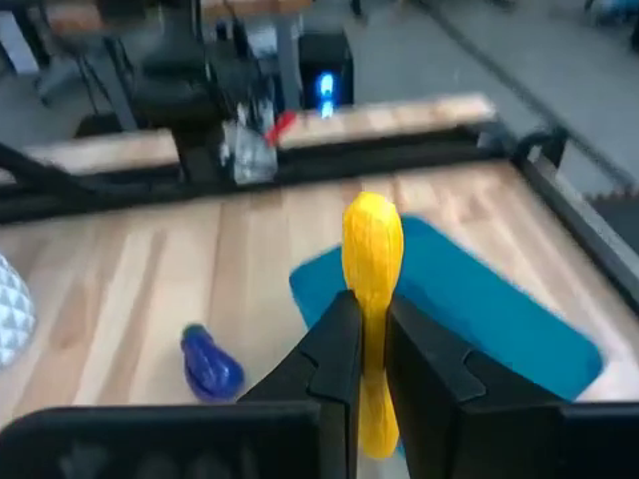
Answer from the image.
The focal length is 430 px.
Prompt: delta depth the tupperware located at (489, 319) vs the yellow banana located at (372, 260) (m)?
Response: 0.226 m.

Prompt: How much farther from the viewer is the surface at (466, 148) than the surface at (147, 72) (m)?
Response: 0.085 m.

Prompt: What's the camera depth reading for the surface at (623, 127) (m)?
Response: 2.212 m.

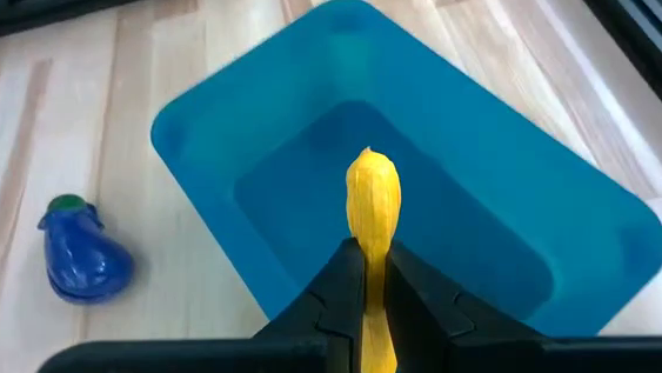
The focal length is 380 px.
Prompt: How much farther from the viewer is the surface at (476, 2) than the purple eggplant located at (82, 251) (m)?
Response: 0.074 m.

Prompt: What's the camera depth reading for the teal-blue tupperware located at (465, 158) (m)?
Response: 0.203 m.

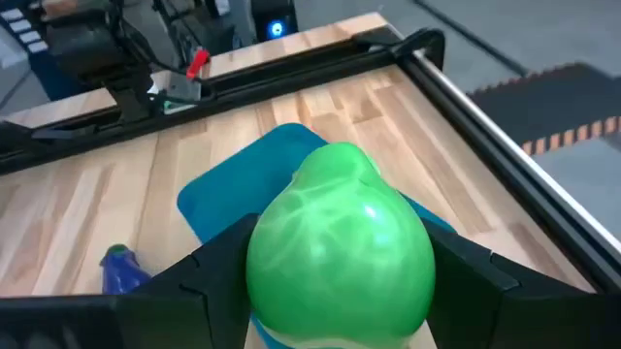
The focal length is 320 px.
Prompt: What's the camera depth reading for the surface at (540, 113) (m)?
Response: 1.468 m.

